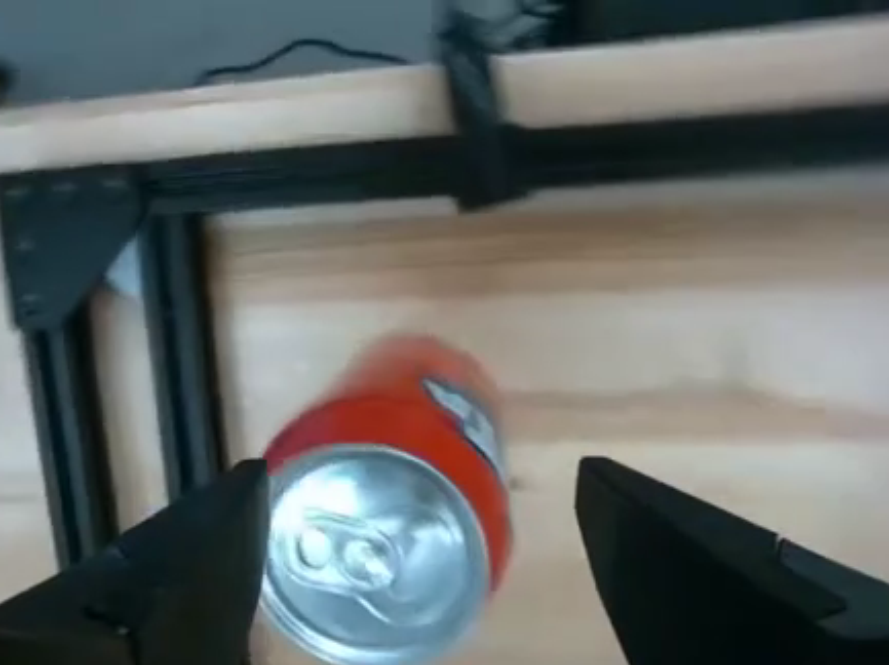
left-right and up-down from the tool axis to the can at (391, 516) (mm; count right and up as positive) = [-6, -22]
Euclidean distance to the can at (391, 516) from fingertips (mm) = 36
